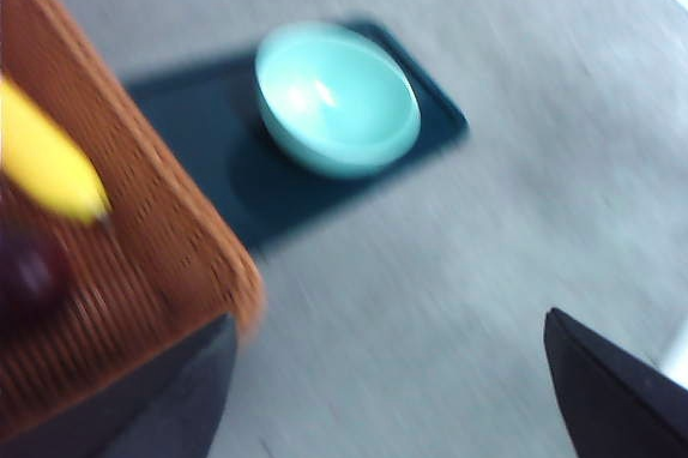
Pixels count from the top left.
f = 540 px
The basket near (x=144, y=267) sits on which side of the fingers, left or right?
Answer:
Left.
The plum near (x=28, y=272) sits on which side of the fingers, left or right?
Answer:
Left.
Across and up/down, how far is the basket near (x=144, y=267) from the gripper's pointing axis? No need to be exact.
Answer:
Left: 15 cm / down: 8 cm.
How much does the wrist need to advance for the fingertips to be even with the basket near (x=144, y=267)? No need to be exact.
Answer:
About 18 cm.
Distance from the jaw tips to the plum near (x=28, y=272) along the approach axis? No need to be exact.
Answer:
About 11 cm.
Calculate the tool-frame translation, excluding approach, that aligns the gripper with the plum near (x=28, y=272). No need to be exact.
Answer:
Left: 16 cm / down: 5 cm.
